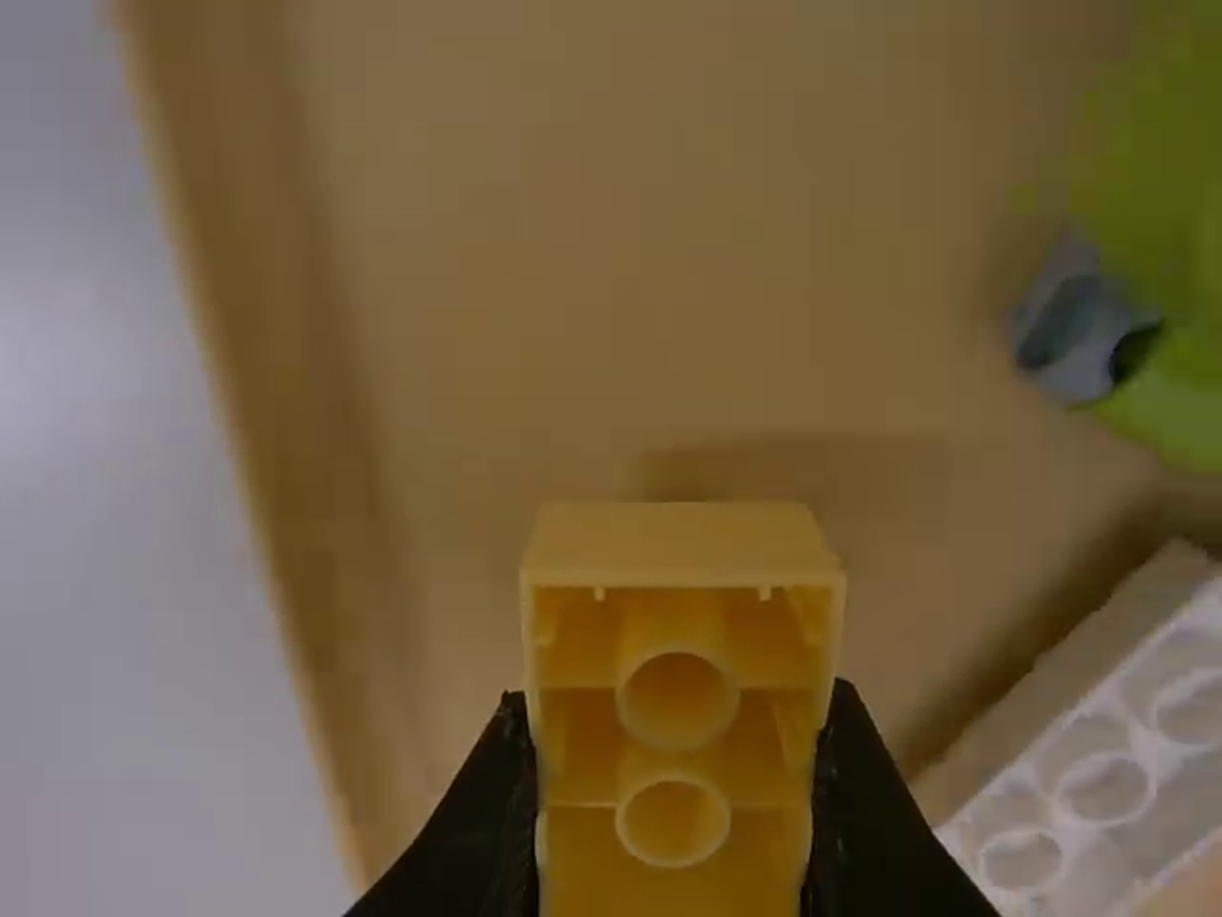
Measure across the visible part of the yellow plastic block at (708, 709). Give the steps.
Real span ≈ 3.2 cm
Edge pixels: (527, 709), (827, 709)
Apparent span = 827 − 527 = 300 px
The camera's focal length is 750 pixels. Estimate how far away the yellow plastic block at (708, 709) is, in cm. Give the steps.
Depth = focal length × real span ÷ apparent span = 750 × 3.2 ÷ 300 = 8.0 cm
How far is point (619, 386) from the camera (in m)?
0.102
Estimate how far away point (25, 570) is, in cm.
11.4
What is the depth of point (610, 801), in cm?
6.6
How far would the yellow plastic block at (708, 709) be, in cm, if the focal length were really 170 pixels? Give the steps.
Depth = focal length × real span ÷ apparent span = 170 × 3.2 ÷ 300 = 1.8 cm
